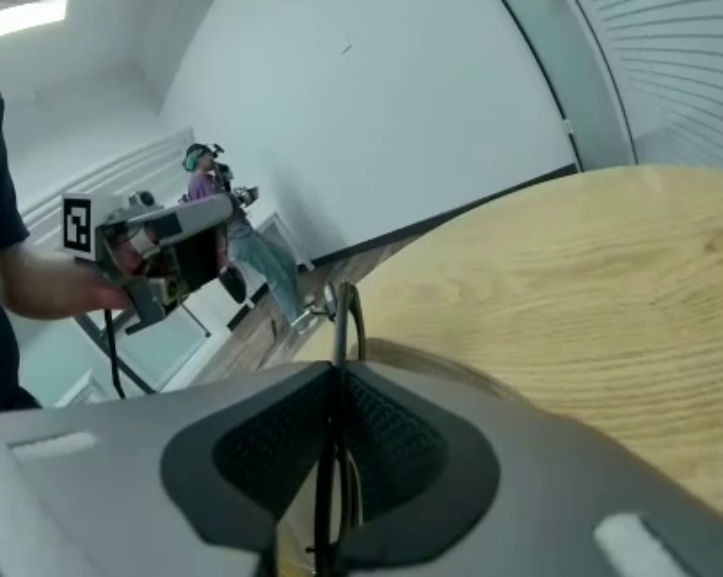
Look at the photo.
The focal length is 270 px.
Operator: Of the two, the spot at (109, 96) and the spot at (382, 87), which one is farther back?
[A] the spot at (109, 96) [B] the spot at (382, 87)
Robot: [A]
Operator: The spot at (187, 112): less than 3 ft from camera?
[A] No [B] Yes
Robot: [A]
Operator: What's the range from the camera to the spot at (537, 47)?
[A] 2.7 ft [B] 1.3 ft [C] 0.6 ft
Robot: [A]
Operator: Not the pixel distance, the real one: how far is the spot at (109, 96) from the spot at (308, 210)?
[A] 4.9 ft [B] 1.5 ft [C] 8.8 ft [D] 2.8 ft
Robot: [C]
